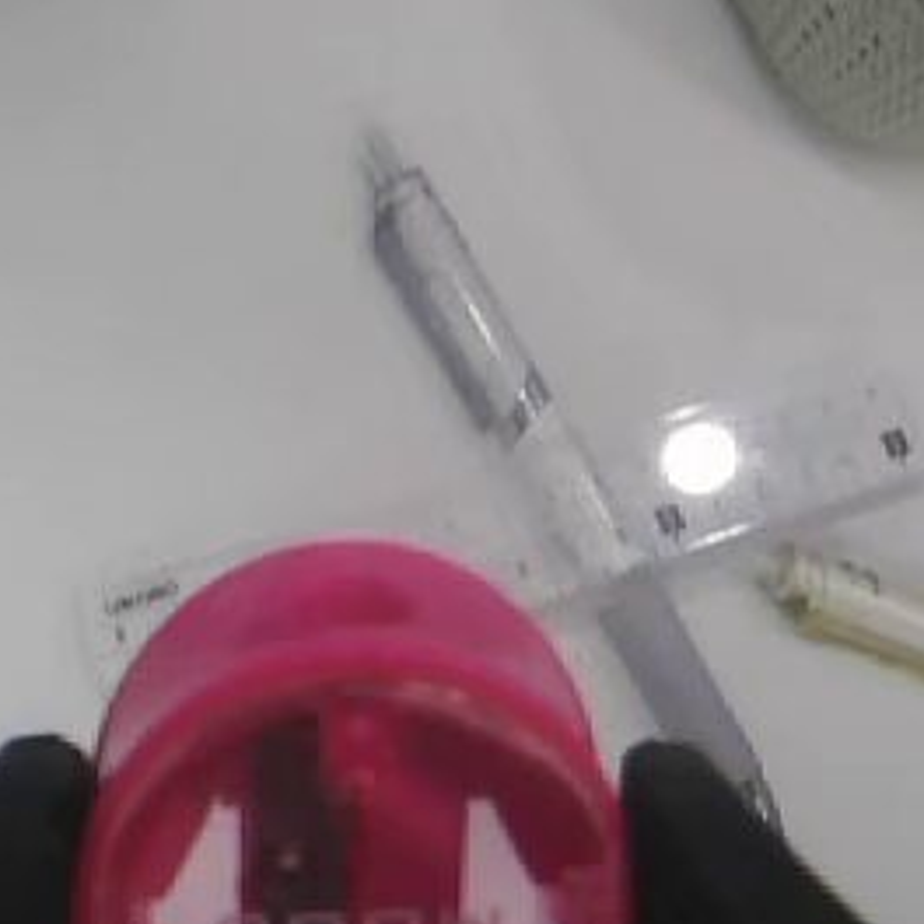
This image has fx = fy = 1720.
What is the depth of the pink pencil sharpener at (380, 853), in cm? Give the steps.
True size ~ 3.3 cm
Endpoints: (85, 853), (624, 853)
Apparent size = 624 - 85 = 539 px
Depth = focal length * true size / apparent size = 1720 * 3.3 / 539 = 10.5 cm
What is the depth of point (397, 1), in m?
0.34
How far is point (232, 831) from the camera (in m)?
0.10
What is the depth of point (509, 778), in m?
0.10
